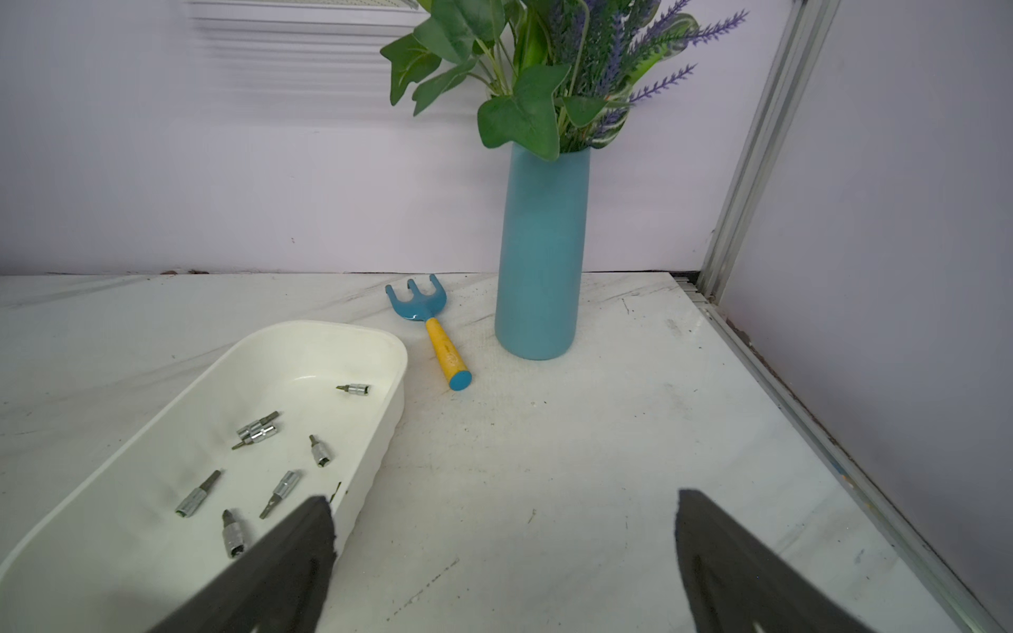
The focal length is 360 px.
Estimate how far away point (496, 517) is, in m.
0.277
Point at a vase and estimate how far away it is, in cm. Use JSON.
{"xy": [546, 188], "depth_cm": 31.3}
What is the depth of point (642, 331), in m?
0.464
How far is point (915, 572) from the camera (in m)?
0.256
